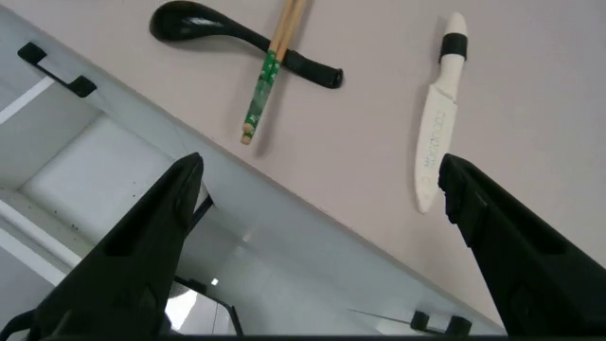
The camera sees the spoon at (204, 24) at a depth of 9.3 inches.
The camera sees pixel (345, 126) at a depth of 9.5 inches.
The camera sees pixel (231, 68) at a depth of 9.7 inches.
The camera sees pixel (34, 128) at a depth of 20.8 inches.
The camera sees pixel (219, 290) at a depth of 34.8 inches.
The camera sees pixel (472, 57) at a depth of 11.4 inches.
